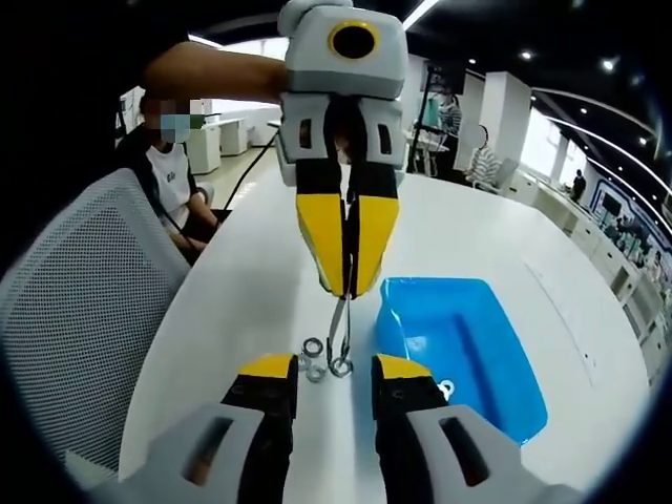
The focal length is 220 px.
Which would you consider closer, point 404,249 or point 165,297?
point 165,297

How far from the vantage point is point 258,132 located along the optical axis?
368.1 centimetres

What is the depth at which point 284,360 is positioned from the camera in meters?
0.096

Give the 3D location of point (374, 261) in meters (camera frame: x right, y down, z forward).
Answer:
(0.016, 0.002, 0.098)

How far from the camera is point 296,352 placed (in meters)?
0.178

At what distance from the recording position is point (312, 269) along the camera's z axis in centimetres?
26.6

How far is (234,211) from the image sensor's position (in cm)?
36.3

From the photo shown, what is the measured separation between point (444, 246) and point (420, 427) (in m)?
0.340

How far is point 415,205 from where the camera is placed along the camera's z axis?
461 mm

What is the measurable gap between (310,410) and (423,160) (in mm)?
2406

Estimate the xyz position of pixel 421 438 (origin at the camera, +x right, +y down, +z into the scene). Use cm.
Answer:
(2.3, 5.1, 4.3)

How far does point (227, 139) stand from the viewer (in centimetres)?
321.6

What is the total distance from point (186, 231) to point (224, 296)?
2.108 feet

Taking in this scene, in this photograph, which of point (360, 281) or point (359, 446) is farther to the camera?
point (359, 446)

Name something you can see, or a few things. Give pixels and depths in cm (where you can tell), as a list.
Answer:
- mesh office chair [72, 324]
- washer [340, 366]: 17.1 cm
- tweezers [338, 327]

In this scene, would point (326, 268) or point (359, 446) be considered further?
point (359, 446)

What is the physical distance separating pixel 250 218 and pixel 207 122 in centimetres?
399.6

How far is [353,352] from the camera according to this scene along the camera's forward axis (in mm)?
184
